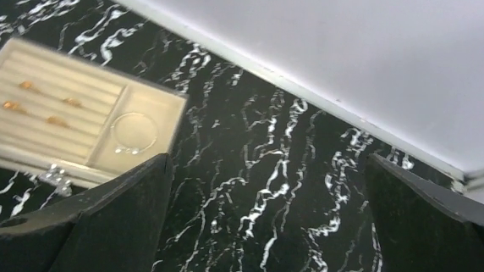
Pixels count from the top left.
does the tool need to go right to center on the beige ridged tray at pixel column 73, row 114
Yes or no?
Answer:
no
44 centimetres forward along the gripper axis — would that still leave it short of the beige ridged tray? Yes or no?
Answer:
no
